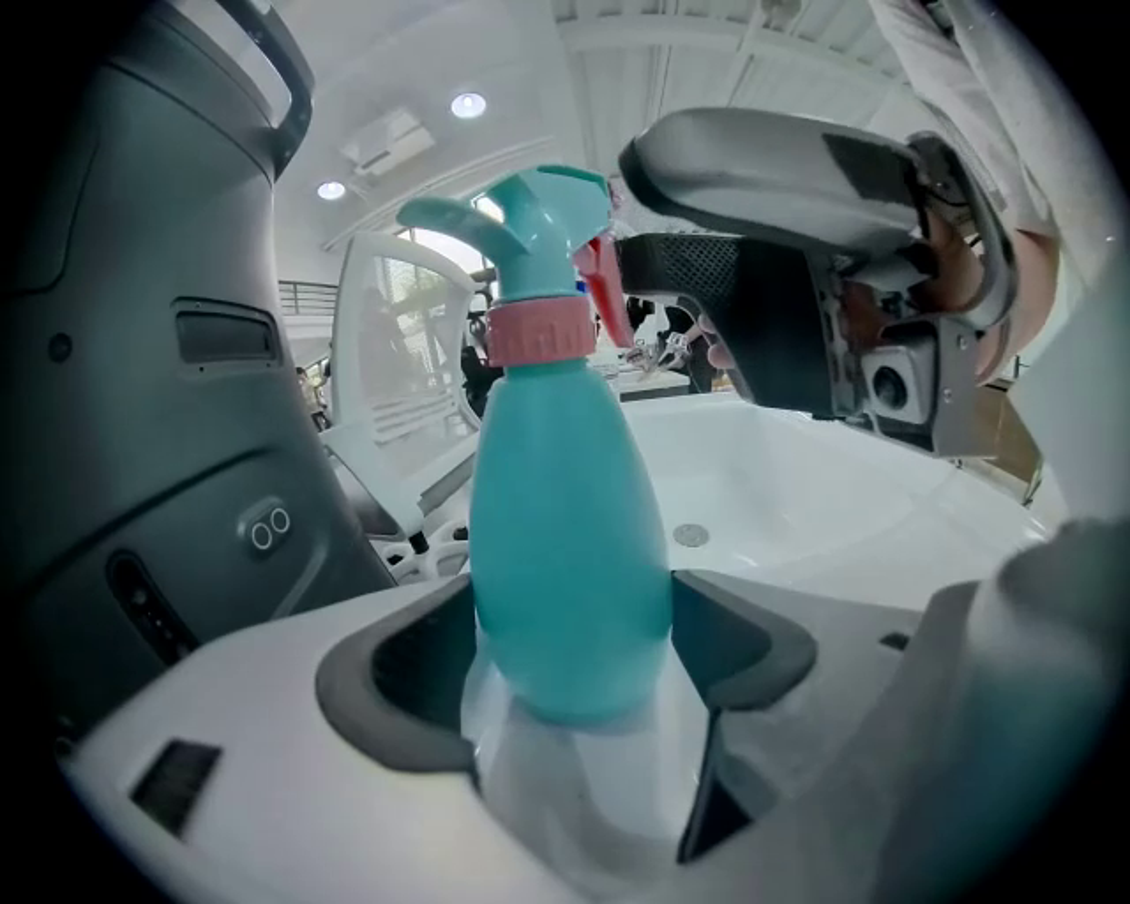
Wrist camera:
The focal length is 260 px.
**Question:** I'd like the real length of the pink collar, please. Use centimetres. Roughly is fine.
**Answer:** 4cm

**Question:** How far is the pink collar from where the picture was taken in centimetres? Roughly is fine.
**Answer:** 8cm

